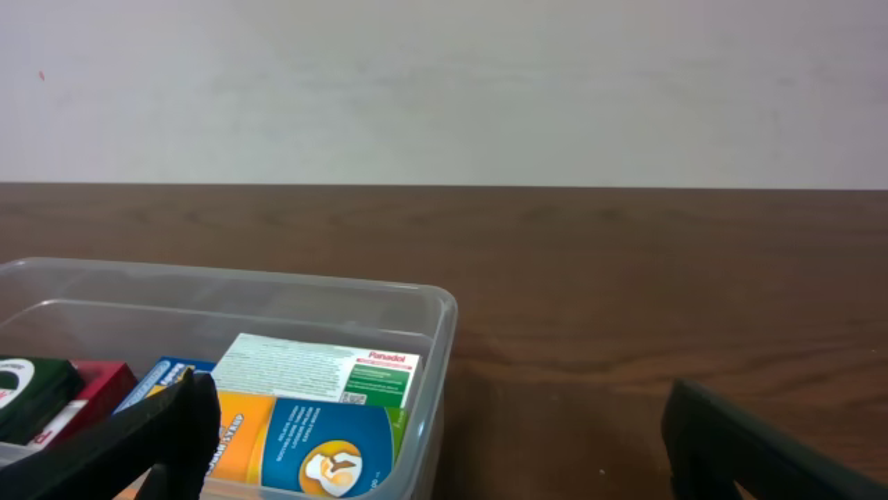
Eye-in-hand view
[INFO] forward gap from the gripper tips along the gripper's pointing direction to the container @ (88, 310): 19.9 cm.
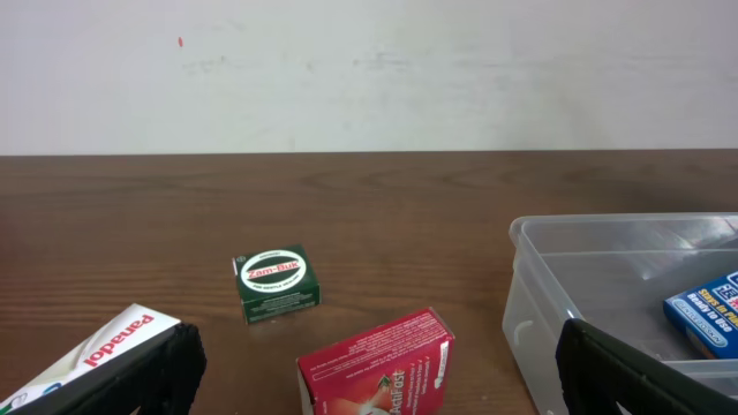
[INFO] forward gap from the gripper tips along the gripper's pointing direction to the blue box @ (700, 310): 15.0 cm.
